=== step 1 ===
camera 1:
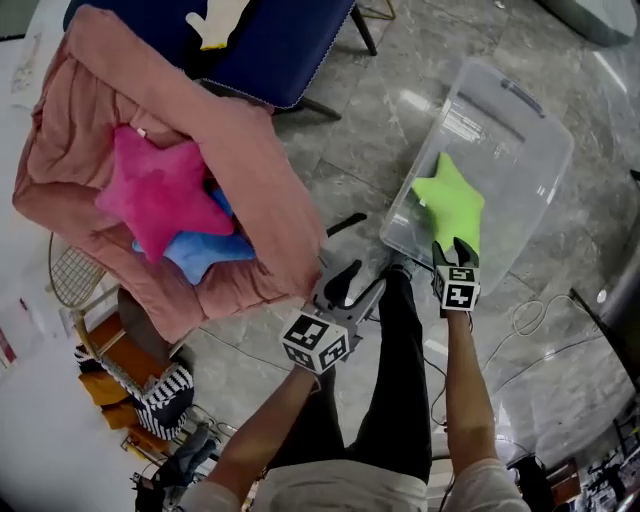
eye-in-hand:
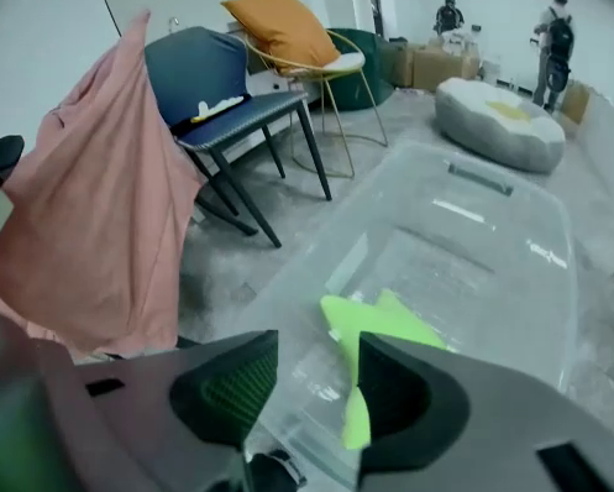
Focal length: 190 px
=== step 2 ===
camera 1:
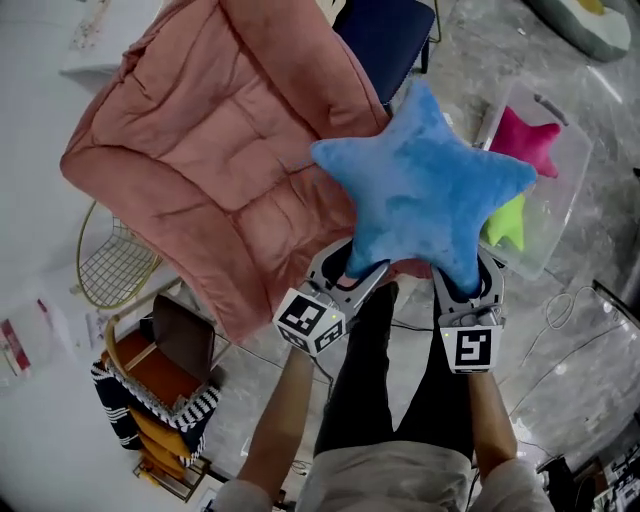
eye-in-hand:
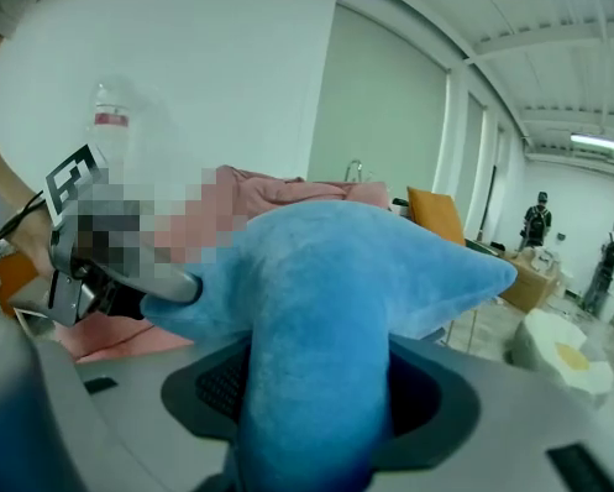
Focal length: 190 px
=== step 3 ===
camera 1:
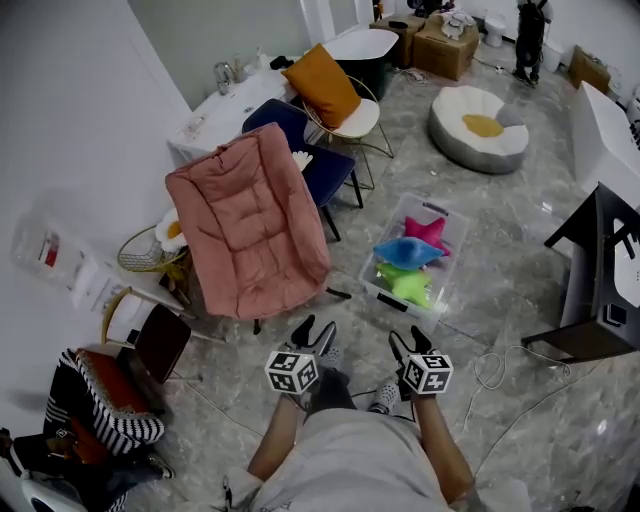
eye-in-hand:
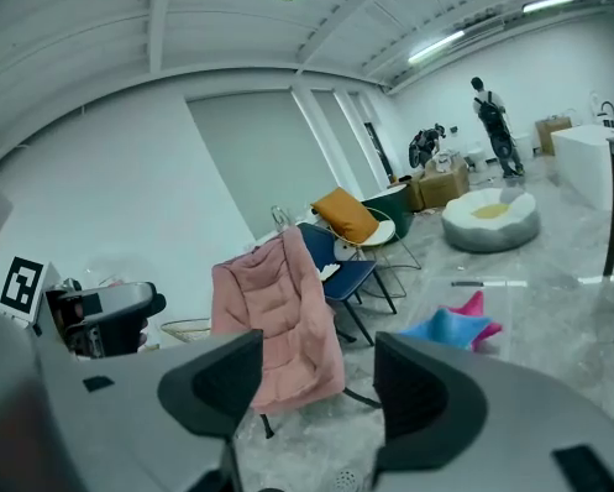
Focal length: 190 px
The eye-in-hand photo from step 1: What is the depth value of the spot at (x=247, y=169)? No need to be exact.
45 inches
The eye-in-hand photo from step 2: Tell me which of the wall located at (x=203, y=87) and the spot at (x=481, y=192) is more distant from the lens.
the spot at (x=481, y=192)
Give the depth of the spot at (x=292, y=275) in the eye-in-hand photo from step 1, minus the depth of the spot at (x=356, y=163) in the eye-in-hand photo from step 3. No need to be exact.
-98 inches
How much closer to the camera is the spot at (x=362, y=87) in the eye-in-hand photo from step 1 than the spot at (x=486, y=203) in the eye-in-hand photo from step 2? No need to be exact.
29 inches
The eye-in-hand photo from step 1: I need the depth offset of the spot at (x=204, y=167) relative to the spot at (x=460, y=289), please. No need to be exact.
10 inches
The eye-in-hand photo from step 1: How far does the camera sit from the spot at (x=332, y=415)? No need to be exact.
14 inches
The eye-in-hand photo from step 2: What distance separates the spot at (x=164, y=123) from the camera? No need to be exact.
32 inches
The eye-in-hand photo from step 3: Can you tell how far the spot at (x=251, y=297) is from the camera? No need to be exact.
42 inches
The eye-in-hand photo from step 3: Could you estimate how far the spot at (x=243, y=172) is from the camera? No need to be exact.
70 inches
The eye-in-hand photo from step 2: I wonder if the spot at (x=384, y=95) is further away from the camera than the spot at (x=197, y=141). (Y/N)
Y
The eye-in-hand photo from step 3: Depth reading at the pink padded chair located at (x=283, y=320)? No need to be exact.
38 inches
